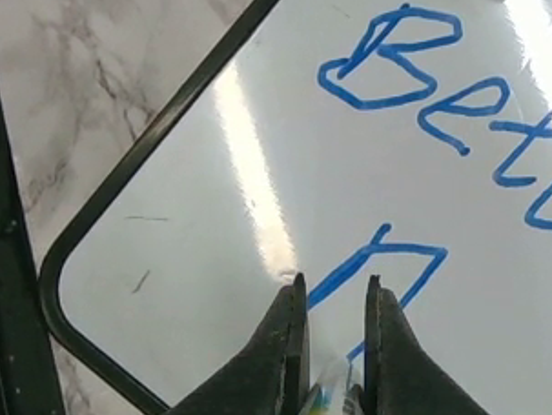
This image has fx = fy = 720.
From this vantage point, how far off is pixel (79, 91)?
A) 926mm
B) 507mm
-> B
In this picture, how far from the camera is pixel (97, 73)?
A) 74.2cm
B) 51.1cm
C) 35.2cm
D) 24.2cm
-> B
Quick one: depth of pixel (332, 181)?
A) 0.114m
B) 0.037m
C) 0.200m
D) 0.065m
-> C
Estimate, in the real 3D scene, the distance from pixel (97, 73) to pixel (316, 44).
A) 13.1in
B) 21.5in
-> A
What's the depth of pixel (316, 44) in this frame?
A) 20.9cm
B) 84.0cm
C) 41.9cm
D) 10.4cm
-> A
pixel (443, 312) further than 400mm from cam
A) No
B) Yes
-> A
